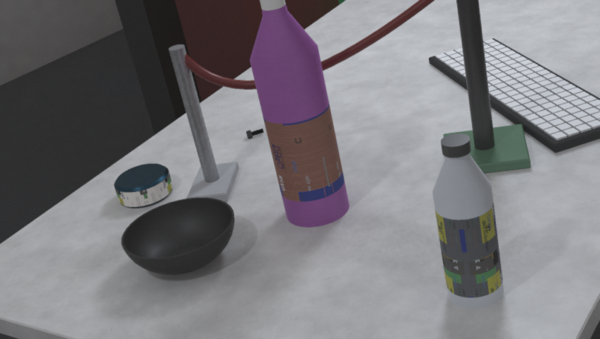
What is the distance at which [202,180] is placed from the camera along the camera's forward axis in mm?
1394

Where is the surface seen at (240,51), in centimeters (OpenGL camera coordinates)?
(-14.8, 29.7, -232.0)

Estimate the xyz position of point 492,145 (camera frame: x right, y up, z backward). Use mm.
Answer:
(270, 34, -1303)

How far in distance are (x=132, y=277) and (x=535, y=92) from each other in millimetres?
674

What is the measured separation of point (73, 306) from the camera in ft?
3.87

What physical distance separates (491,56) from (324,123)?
1.755ft

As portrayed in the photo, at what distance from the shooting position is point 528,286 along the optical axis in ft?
3.38

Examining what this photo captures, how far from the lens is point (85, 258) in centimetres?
128.4

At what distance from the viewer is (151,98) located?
2737 millimetres

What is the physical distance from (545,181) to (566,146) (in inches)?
3.49

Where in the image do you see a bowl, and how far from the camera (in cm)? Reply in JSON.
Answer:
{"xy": [180, 235], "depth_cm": 126.7}

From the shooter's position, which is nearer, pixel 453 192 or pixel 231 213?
pixel 453 192

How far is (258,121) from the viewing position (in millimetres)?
1587

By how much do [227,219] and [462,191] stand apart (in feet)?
1.27

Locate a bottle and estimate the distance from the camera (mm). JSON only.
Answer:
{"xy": [467, 227], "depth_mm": 966}

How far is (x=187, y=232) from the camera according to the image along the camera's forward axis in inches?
49.93

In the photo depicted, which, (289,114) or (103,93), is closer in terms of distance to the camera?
(289,114)

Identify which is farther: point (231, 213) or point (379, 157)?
point (379, 157)

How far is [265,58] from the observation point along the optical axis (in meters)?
1.14
